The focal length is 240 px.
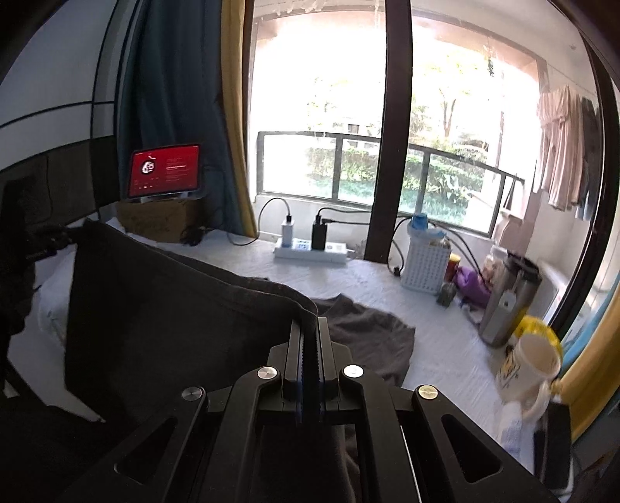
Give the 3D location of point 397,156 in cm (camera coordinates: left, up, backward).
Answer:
(-22.9, 27.8, -53.4)

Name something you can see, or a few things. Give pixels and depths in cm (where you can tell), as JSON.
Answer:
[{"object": "shirt", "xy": [368, 333], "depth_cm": 37.5}, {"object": "raised cloth", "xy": [163, 306]}, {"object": "white basket", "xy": [424, 263], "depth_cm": 47.6}, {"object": "mug", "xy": [531, 364]}, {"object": "steel tumbler", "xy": [508, 302], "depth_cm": 27.8}]

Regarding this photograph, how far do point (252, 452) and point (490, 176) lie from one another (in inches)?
94.06

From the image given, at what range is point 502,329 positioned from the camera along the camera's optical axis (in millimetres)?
299

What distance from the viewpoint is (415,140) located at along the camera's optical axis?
1.63m

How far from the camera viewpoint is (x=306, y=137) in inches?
75.13

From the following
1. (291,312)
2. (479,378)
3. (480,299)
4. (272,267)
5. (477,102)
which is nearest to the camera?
(291,312)

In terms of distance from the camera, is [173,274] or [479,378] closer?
[173,274]

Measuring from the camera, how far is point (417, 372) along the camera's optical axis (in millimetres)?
304

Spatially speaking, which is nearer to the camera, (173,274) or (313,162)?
(173,274)

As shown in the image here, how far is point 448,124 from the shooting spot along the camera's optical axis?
1.45 meters

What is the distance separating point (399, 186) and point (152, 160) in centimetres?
73.6

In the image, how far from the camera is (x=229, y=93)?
0.46m

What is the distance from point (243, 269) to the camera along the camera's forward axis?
1.814 ft

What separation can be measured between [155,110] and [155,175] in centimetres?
27.7

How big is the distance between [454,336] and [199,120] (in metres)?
0.85

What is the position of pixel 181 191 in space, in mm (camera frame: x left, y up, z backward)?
(373, 217, -608)

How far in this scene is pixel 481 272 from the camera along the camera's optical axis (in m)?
0.43
